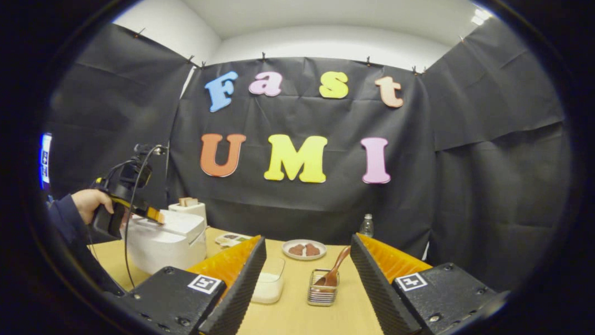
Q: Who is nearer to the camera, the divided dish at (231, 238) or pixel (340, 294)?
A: Pixel (340, 294) is closer to the camera.
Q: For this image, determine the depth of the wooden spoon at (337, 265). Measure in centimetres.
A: Looks like 39.1cm.
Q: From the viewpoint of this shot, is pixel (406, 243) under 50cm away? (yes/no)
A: no
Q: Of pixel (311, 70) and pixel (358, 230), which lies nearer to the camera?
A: That's pixel (358, 230).
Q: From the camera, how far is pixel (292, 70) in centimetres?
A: It's roughly 112.7cm from the lens.
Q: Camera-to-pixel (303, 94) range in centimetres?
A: I'd say 109.8cm.
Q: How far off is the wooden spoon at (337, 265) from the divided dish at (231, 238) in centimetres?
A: My estimate is 58.8cm.
